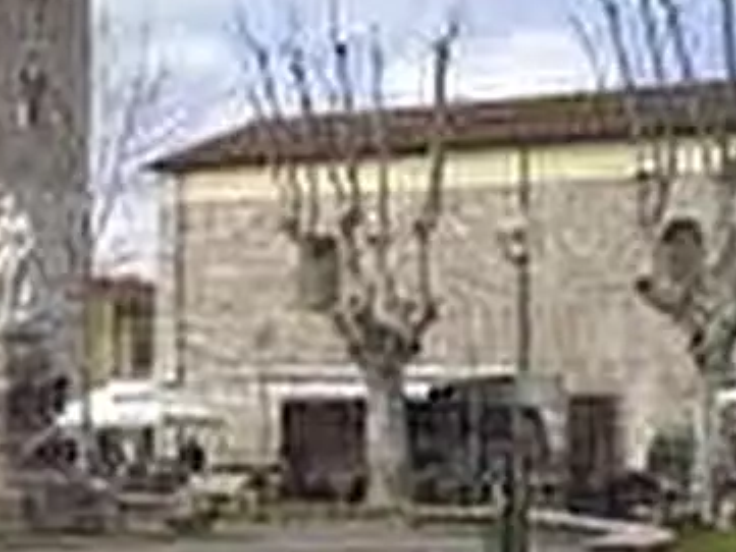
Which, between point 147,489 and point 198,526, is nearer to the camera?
point 198,526

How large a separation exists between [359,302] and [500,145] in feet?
69.4

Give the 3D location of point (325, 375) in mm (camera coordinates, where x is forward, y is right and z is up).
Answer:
(74848, -1035, -2415)

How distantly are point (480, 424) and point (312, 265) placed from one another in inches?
199

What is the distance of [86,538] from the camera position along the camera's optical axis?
34688mm

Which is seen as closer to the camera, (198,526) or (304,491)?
(198,526)

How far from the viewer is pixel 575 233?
244ft

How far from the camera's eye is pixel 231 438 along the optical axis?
2919 inches

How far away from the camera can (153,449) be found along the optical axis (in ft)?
232

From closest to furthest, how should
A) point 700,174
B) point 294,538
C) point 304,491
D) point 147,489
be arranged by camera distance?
point 294,538 < point 147,489 < point 304,491 < point 700,174

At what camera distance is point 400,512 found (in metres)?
47.6

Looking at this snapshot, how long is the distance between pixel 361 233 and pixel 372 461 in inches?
631

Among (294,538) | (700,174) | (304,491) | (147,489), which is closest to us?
(294,538)

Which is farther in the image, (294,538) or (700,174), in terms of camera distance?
(700,174)

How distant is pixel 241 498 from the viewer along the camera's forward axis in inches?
2022

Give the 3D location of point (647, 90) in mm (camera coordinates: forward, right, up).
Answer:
(62877, 5651, 3754)

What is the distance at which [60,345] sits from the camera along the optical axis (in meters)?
43.8

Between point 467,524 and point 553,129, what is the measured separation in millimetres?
31952

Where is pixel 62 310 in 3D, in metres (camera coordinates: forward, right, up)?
(50.24, -4.97, -0.56)

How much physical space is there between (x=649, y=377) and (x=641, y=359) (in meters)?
0.47

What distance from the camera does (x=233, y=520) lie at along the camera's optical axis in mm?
44399

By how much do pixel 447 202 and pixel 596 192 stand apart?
15.0 feet

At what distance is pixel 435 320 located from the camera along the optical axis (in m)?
71.9
